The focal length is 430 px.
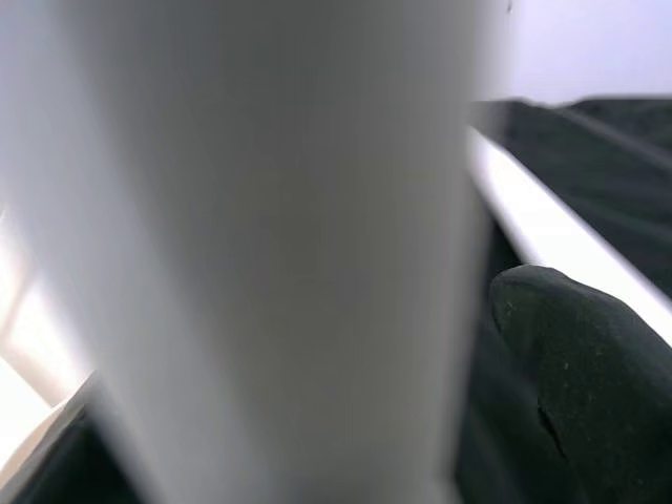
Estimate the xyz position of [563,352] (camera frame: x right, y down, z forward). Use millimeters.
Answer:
(39, 18, 71)

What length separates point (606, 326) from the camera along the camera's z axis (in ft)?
0.22

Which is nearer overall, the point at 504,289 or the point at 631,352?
the point at 631,352

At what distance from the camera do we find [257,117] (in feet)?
0.24

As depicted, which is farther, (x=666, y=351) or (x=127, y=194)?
(x=127, y=194)

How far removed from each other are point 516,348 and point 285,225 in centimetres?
5.4

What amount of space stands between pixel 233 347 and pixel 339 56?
7.4 cm

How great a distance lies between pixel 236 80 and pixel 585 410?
0.266 feet

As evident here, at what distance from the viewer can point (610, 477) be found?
0.06 m

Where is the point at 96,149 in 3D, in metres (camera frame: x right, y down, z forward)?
(-0.056, -0.023, 0.098)

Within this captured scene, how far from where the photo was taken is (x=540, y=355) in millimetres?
76

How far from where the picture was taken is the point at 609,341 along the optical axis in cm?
6.4

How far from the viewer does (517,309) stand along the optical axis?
8.2 centimetres

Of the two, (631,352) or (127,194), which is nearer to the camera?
(631,352)

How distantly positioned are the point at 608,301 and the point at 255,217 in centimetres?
6.7

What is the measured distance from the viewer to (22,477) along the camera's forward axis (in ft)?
0.19

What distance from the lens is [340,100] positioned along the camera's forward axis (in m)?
0.08

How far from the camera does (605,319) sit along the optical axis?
0.07 m

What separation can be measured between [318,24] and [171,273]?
6.8cm

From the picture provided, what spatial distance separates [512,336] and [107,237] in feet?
0.36

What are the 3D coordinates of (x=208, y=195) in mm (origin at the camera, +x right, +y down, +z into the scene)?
(-23, -9, 76)
